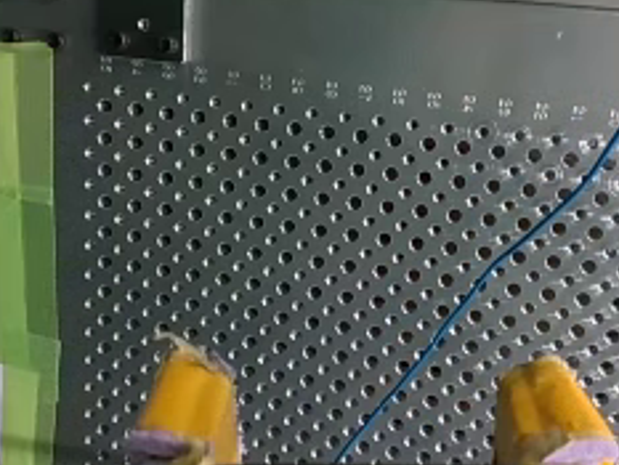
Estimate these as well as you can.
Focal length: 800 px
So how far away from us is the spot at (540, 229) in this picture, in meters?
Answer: 0.455 meters
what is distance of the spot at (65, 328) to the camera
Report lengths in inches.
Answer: 21.5 inches
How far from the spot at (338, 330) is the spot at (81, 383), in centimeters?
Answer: 18.6 centimeters
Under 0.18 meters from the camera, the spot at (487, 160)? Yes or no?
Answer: no
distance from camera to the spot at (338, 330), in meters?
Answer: 0.501 meters
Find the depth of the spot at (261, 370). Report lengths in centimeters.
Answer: 51.9 centimeters
